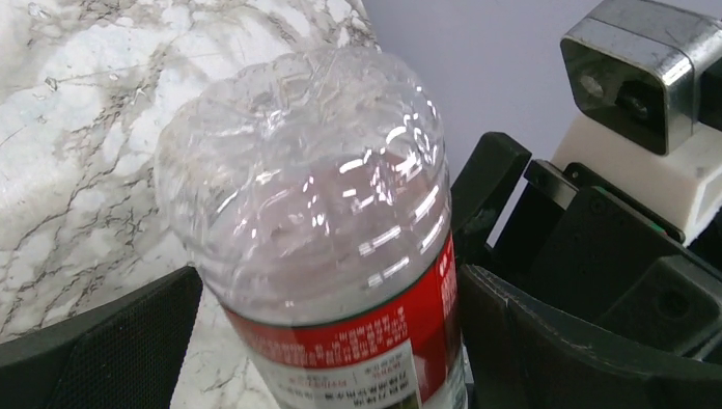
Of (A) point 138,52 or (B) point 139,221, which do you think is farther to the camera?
(A) point 138,52

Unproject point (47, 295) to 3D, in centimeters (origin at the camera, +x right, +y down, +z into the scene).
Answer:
(-17.3, 5.0, 23.9)

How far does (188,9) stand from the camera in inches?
14.49

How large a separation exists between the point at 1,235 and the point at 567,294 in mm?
274

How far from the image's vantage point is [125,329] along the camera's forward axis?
0.097 metres

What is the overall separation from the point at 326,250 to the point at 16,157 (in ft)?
0.789

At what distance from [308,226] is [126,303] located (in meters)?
0.051

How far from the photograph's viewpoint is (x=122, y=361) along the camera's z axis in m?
0.096

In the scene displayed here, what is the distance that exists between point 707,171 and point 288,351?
0.145 m

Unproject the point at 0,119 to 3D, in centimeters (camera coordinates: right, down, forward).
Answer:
(-19.8, -4.6, 24.0)

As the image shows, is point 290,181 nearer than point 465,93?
Yes

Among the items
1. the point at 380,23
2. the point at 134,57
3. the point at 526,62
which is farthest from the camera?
the point at 380,23

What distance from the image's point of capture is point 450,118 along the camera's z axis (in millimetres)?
691

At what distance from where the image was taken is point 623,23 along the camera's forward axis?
14.4 centimetres

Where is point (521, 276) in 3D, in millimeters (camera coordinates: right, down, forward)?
(69, 31, 194)

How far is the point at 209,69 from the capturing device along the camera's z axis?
372mm

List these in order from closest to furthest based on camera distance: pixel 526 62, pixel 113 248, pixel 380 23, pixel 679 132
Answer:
pixel 679 132, pixel 113 248, pixel 526 62, pixel 380 23

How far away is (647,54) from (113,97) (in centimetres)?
30.0

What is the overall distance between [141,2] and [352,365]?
0.335m

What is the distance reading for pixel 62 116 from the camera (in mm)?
268

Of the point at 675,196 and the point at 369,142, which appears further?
the point at 675,196

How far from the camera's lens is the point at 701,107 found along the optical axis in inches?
5.62

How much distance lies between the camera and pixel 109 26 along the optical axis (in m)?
0.306
